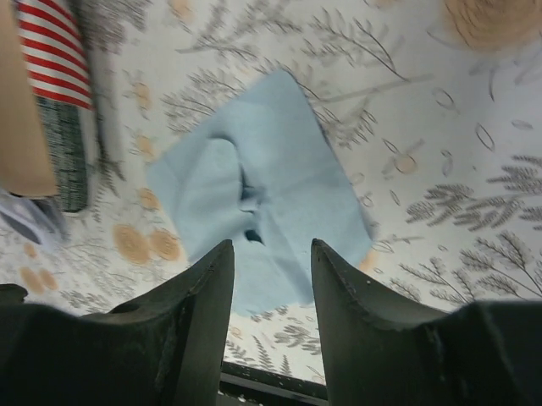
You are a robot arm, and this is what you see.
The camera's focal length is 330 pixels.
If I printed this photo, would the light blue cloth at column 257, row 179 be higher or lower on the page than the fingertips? higher
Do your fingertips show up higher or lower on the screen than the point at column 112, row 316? higher
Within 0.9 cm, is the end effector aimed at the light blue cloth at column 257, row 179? nope
